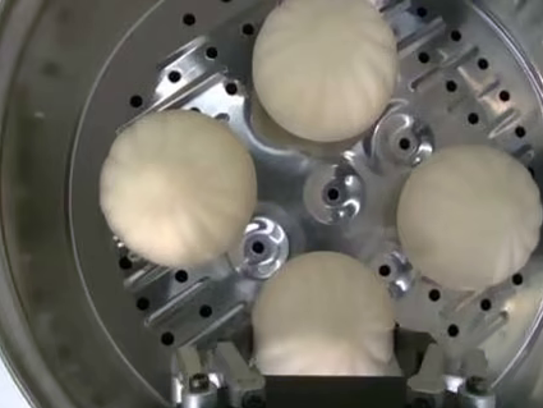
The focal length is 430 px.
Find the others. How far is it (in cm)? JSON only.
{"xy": [178, 188], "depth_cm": 19.7}
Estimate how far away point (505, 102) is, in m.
0.239
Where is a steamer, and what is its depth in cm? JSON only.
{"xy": [31, 154], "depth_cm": 18.2}
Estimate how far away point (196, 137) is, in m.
0.203
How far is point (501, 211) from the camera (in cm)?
20.7
